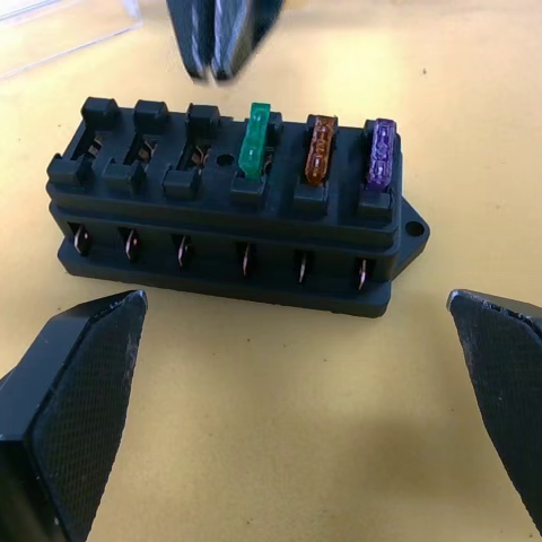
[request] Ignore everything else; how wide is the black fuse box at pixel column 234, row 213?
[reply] To grasp the black fuse box at pixel column 234, row 213, the gripper must open about 0.046 m.
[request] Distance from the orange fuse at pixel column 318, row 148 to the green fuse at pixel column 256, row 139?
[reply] The segment joining the green fuse at pixel column 256, row 139 and the orange fuse at pixel column 318, row 148 has a length of 0.015 m.
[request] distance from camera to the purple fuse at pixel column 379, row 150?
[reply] From the look of it, the purple fuse at pixel column 379, row 150 is 0.104 m from the camera.
